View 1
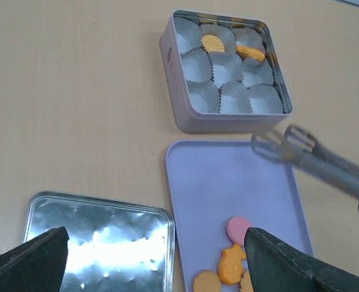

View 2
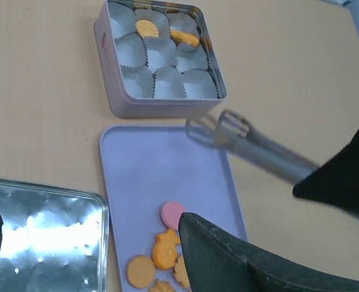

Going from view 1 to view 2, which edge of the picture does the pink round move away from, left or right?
Right.
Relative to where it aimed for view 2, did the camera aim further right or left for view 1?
Left.
